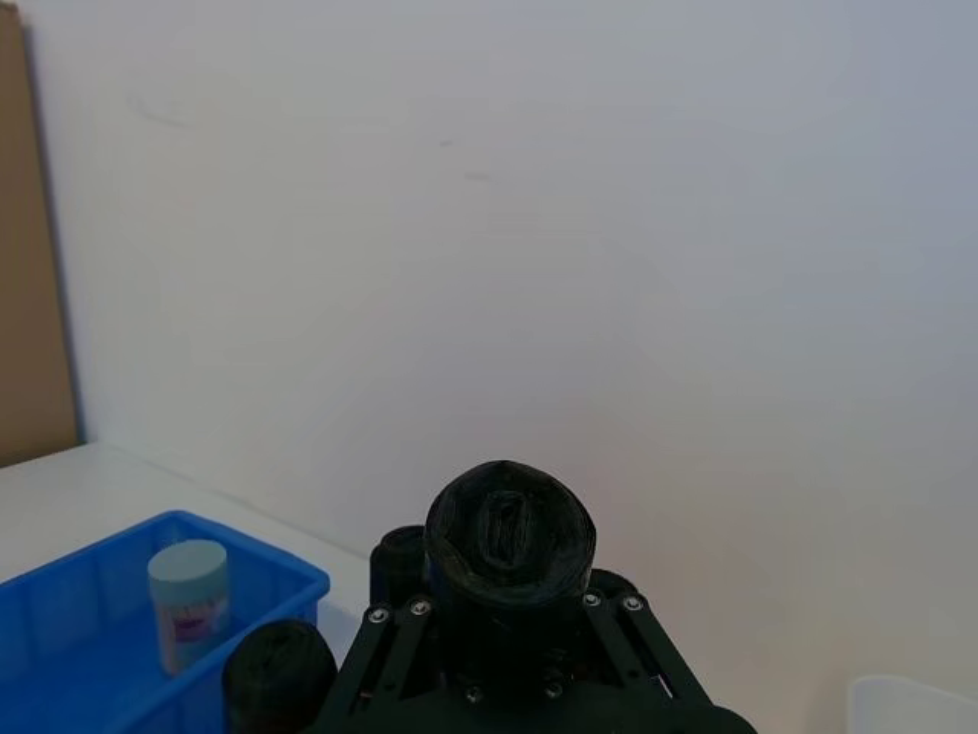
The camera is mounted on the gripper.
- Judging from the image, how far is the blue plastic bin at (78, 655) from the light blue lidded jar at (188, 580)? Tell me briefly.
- 0.124 m
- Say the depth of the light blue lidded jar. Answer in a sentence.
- It's about 0.391 m away.
